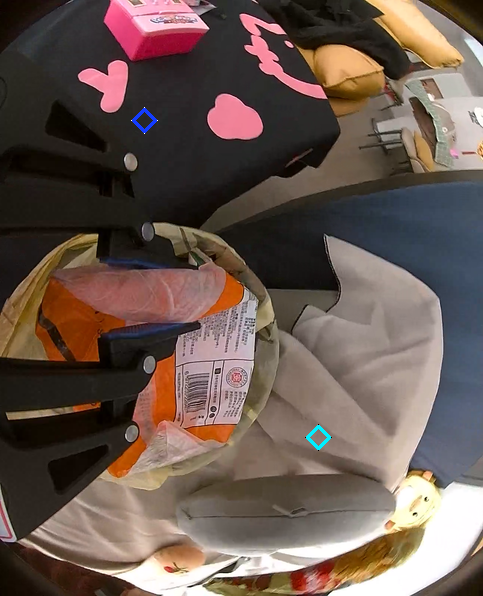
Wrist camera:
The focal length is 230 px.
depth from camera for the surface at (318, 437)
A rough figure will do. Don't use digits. nineteen centimetres
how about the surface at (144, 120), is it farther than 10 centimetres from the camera yes
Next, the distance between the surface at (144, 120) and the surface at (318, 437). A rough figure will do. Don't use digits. thirty-three centimetres
